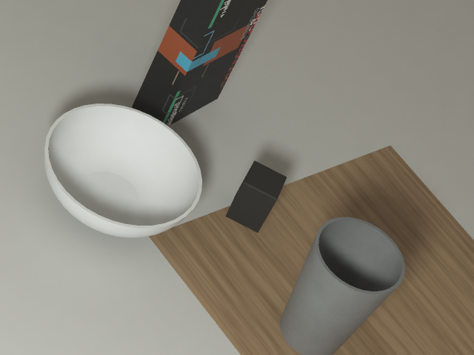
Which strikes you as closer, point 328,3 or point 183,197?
point 183,197

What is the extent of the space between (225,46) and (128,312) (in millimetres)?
278

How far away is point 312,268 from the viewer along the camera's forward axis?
135.1 centimetres

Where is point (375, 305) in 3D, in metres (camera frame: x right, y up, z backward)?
(0.114, -0.106, -1.357)

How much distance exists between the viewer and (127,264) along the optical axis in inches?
55.48

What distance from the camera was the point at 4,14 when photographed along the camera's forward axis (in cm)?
156.2

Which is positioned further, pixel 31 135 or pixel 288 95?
pixel 288 95

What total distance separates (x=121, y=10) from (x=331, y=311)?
1.414 ft

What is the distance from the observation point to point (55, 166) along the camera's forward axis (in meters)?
1.431

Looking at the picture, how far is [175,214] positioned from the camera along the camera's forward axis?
4.713ft

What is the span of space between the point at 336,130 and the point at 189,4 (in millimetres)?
254

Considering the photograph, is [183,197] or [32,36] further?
[32,36]

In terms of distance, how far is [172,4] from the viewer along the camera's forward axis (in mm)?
1662

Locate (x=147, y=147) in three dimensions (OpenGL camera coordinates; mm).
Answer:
(-81, 27, -1479)

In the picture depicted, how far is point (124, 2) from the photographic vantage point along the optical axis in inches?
64.44

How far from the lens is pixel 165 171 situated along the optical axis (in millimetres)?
1472

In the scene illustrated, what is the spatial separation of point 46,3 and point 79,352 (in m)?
0.413
